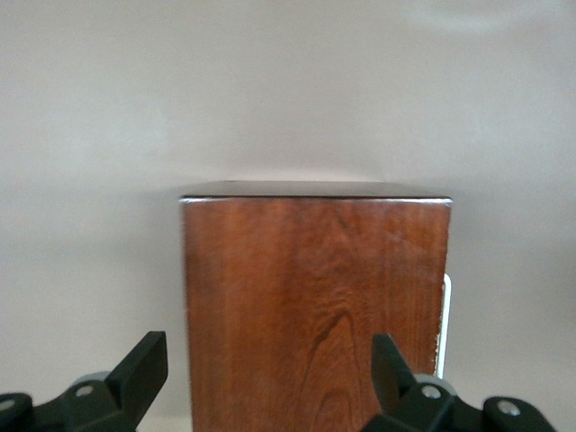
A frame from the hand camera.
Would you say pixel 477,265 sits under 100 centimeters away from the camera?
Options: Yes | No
Yes
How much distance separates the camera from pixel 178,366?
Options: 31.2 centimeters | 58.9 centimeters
58.9 centimeters
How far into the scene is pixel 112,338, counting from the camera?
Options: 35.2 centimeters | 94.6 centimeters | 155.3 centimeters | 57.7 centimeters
57.7 centimeters
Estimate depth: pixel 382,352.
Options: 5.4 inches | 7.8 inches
5.4 inches
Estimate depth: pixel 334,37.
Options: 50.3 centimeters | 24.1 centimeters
50.3 centimeters
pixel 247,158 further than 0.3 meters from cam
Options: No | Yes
Yes
